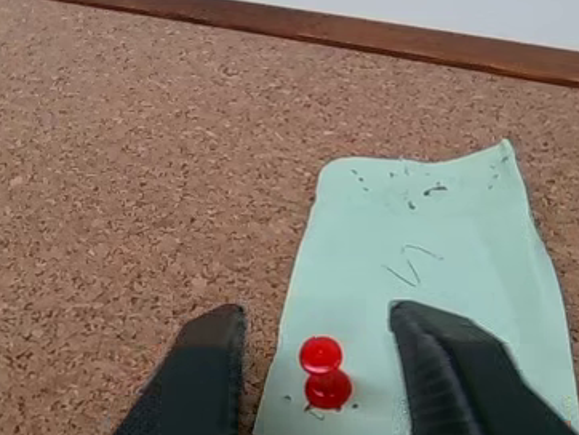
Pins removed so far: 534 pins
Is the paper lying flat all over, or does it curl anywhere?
Curled up at a top corner
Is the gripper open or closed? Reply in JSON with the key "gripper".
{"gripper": "open"}
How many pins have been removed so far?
534 pins
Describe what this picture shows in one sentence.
Two dark gripper fingers are on either side of a red pushpin on a pale green piece of paper, which lies against a cork board with a brown wooden edge.
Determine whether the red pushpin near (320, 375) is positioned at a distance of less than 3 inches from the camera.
no
